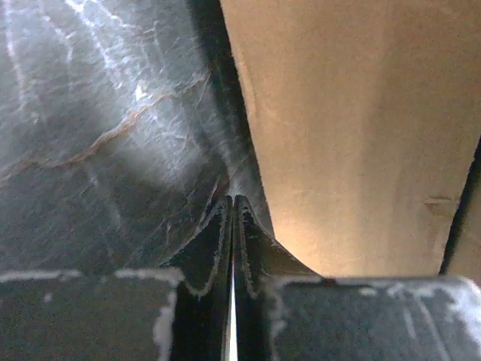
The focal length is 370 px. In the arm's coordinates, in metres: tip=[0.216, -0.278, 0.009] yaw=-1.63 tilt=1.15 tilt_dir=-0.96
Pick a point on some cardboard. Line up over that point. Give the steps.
Cardboard: pixel (369, 35)
Spot straight below the gripper: (232, 204)
Offset right in the image ≈ -0.026 m (measured in the arm's xy plane; from this camera angle, the point appears right of the landing spot)
Offset up in the image ≈ 0.064 m
Image right, in the arm's axes = (cos(yaw), sin(yaw)) = (cos(-1.63), sin(-1.63)) = (-0.059, -0.998)
Image up, in the arm's axes = (-sin(yaw), cos(yaw)) = (0.998, -0.059)
Move = offset right × image right + offset up × image up = -0.026 × (-0.059, -0.998) + 0.064 × (0.998, -0.059) = (0.065, 0.022) m
New position = tip + move = (0.216, -0.278) + (0.065, 0.022) = (0.281, -0.256) m
Distance to move = √(0.065² + 0.022²) = 0.069 m
Lined up to begin with (within 0.02 m)? 0.069 ≥ 0.02, so no
